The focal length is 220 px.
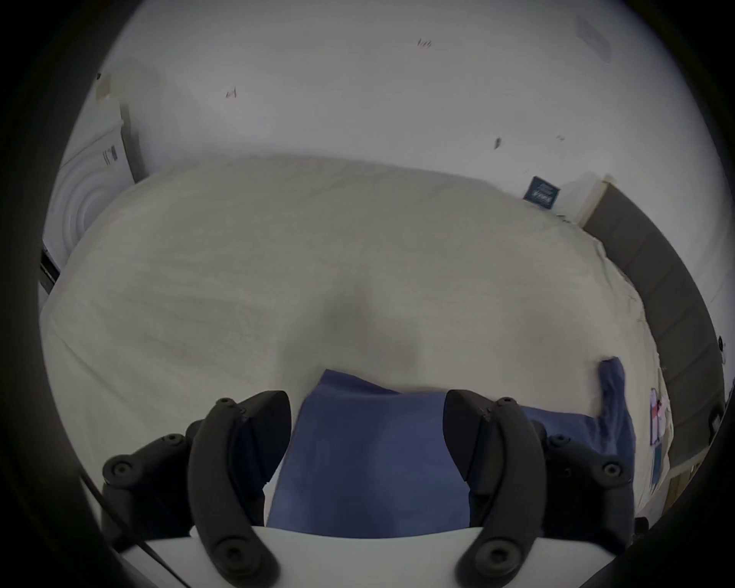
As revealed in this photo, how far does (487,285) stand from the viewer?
0.305 meters

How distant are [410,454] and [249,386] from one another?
0.160 metres

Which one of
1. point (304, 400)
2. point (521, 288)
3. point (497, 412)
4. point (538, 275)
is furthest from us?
point (538, 275)

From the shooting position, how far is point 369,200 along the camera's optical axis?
1.375ft

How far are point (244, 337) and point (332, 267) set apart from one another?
0.142m

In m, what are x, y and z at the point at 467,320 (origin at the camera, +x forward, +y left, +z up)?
(0.257, -0.126, -0.033)

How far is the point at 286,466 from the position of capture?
0.443ft

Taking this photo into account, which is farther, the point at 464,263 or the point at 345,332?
the point at 464,263

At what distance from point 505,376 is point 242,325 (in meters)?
0.308

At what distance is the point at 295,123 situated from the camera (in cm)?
56.5

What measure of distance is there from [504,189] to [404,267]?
2.461 feet

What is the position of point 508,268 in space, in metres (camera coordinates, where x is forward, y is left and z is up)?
(0.343, -0.255, 0.047)

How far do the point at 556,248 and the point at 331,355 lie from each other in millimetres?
644

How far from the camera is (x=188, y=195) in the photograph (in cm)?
38.4

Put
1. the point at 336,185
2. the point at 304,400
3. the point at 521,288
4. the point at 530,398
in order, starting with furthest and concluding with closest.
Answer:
the point at 336,185, the point at 521,288, the point at 530,398, the point at 304,400

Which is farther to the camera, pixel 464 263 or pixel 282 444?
pixel 464 263

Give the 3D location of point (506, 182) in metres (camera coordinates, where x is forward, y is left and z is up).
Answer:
(0.676, -0.549, 0.449)

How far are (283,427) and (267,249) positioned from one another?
25.9cm

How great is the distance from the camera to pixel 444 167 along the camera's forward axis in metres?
0.672

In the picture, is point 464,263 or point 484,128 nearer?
point 464,263

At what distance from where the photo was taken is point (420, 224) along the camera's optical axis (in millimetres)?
385

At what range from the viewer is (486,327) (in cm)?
25.4

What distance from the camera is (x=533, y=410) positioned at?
18.4cm
